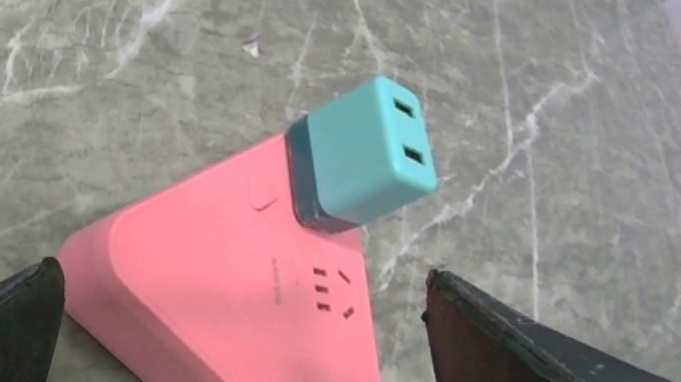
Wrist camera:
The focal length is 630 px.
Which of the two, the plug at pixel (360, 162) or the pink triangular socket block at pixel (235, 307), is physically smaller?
The plug.

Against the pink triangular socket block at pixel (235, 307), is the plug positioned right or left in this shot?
Right.

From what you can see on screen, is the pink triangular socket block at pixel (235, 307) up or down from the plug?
Down.

